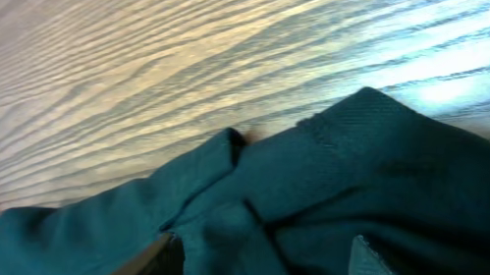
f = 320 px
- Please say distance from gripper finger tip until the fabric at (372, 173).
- 4cm
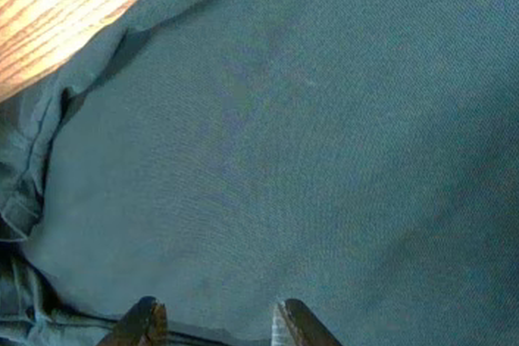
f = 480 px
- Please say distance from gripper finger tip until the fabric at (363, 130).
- 13cm
